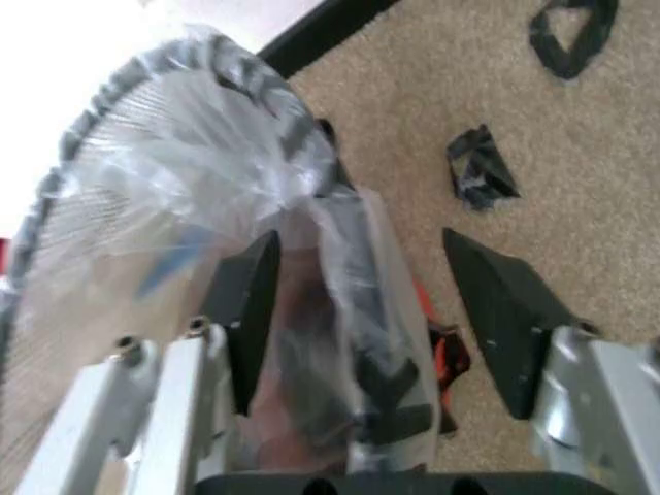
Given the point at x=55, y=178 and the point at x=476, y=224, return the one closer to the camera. the point at x=55, y=178
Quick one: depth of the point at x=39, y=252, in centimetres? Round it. 17 centimeters
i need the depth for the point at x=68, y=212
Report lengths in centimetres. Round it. 17 centimeters
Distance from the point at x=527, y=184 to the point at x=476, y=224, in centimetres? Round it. 5 centimeters
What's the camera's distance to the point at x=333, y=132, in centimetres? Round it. 41 centimeters
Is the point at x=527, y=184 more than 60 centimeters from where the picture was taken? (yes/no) no
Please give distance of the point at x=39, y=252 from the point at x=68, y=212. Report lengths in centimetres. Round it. 2 centimeters
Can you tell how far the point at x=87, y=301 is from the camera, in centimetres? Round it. 17 centimeters
